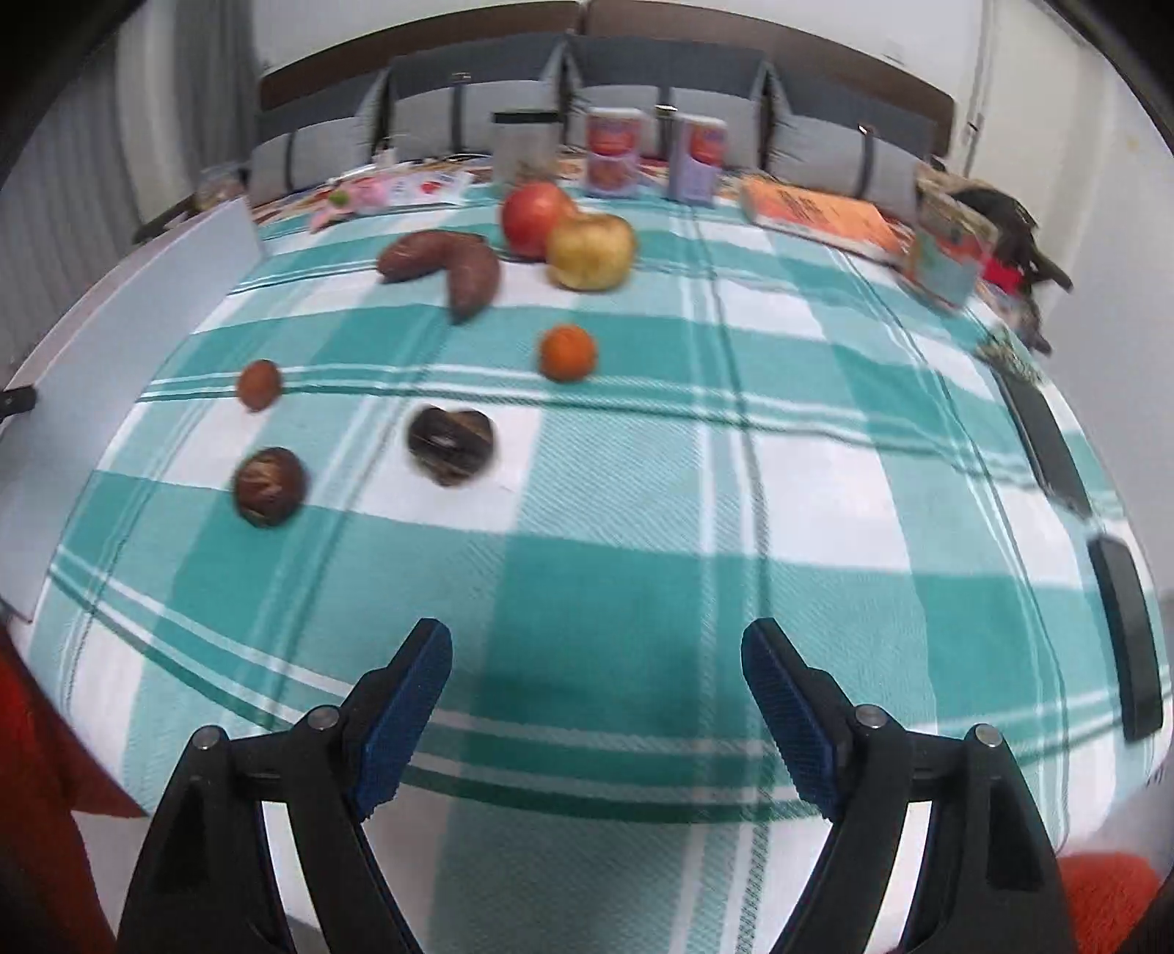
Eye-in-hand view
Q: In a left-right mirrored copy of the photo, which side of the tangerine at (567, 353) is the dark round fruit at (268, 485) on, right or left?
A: right
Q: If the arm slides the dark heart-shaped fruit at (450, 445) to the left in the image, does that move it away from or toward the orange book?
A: away from
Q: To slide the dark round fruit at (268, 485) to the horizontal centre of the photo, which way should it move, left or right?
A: right
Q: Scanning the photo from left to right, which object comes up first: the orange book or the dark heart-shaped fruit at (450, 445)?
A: the dark heart-shaped fruit
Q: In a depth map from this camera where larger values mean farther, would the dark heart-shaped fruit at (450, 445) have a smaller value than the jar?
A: yes
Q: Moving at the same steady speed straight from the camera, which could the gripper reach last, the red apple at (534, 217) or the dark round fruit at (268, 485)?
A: the red apple
